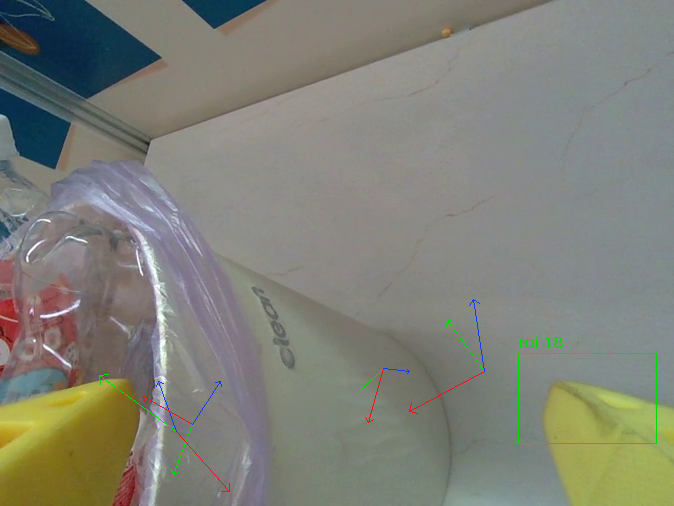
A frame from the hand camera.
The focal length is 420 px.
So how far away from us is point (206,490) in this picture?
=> 13.0 cm.
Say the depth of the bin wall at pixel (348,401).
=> 22.7 cm.
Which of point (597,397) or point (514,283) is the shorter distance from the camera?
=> Point (597,397).
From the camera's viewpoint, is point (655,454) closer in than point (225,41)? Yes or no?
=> Yes.
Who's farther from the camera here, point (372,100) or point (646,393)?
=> Point (372,100).
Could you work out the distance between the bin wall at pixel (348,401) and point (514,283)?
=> 21.3 cm.
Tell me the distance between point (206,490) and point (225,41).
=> 60.2 cm.
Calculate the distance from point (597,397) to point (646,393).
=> 27.9 cm.
